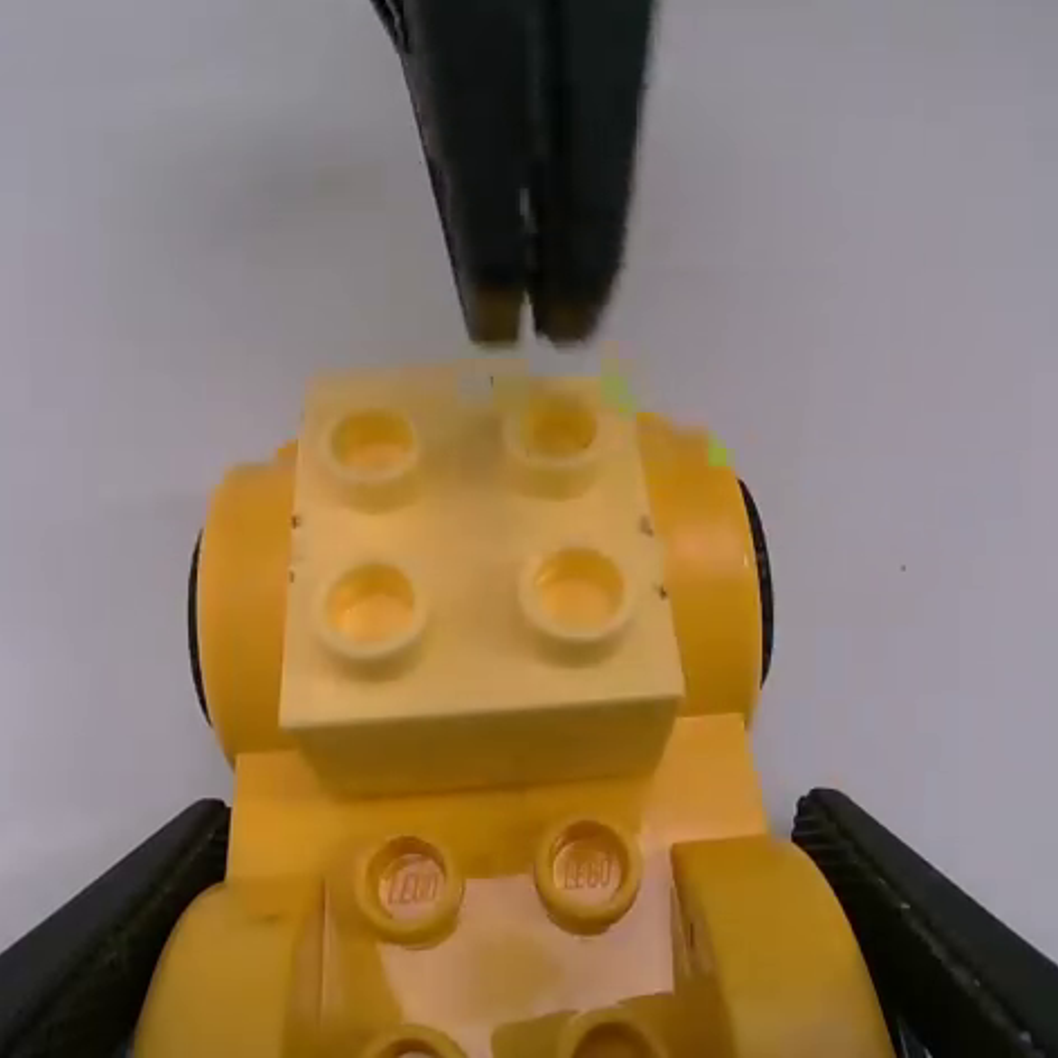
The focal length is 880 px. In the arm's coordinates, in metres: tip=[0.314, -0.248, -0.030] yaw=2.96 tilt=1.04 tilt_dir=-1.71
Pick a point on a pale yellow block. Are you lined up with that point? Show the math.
Pale yellow block: at (474, 657)
Spot straight below the gripper: (516, 846)
Gap right in the picture: about -0.001 m
Gap up in the picture: about 0.006 m
Picture right, in the arm's axes = (cos(yaw), sin(yaw)) = (cos(2.96), sin(2.96)) = (-0.984, 0.181)
Picture up, in the arm's axes = (-sin(yaw), cos(yaw)) = (-0.181, -0.984)
Move = gap right * picture right + gap up * picture up = -0.001 * (-0.984, 0.181) + 0.006 * (-0.181, -0.984) = (0.000, -0.006) m
Target = tip + move = (0.314, -0.248) + (0.000, -0.006) = (0.314, -0.254) m
Length of the move = sqrt(0.000^2 + (-0.006)^2) = 0.006 m
Lined up (within 0.02 m)? 0.006 < 0.02, so yes
